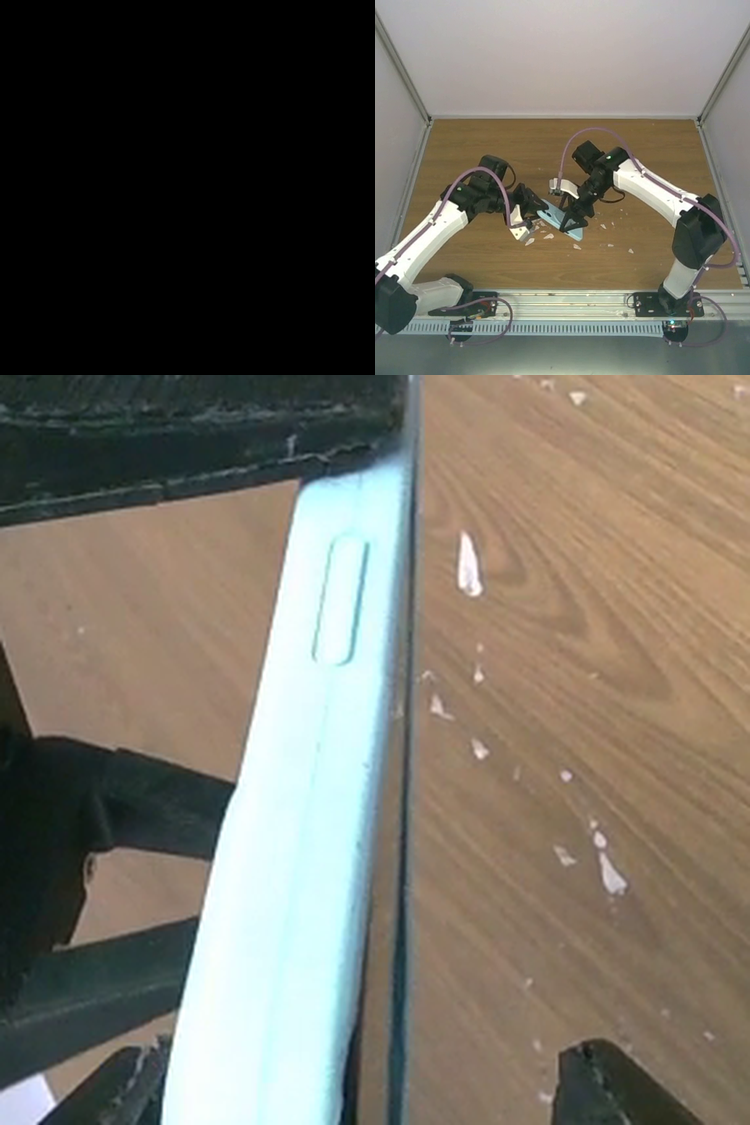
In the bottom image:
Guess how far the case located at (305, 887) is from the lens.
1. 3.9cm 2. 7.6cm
2.
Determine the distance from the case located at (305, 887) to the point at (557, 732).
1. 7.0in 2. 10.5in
2.
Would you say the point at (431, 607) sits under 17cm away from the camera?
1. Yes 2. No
2.
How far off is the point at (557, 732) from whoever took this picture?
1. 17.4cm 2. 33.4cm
2.
